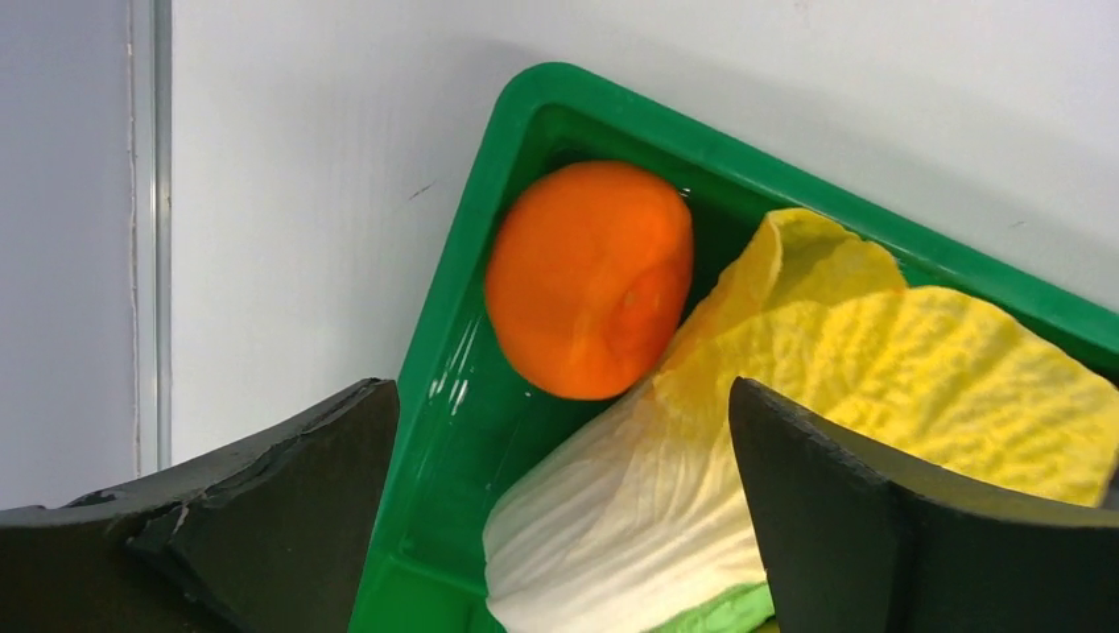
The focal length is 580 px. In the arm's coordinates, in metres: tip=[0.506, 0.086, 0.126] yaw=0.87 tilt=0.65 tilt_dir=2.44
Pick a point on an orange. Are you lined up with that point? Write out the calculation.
Orange: at (589, 277)
Spot straight below the gripper: (556, 352)
Offset right in the image ≈ 0.010 m
Offset up in the image ≈ 0.025 m
Image right, in the arm's axes = (cos(yaw), sin(yaw)) = (cos(0.87), sin(0.87)) = (0.645, 0.764)
Image up, in the arm's axes = (-sin(yaw), cos(yaw)) = (-0.764, 0.645)
Move = offset right × image right + offset up × image up = 0.010 × (0.645, 0.764) + 0.025 × (-0.764, 0.645) = (-0.013, 0.024) m
Target = tip + move = (0.506, 0.086) + (-0.013, 0.024) = (0.493, 0.110) m
Distance to move = √((-0.013)² + 0.024²) = 0.027 m
Lined up (within 0.02 m)? 0.027 ≥ 0.02, so no
